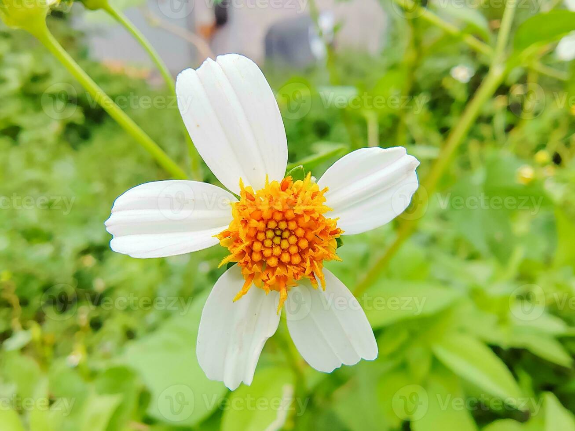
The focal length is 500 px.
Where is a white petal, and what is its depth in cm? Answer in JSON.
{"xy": [233, 121], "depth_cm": 4.7}
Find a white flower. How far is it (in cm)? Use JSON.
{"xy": [264, 224], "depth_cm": 4.7}
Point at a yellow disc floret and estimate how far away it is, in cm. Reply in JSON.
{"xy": [280, 235], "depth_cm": 4.9}
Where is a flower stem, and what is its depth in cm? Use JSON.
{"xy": [107, 102], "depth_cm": 4.8}
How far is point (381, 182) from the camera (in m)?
0.047
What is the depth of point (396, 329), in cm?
7.1
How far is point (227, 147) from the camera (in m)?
0.047
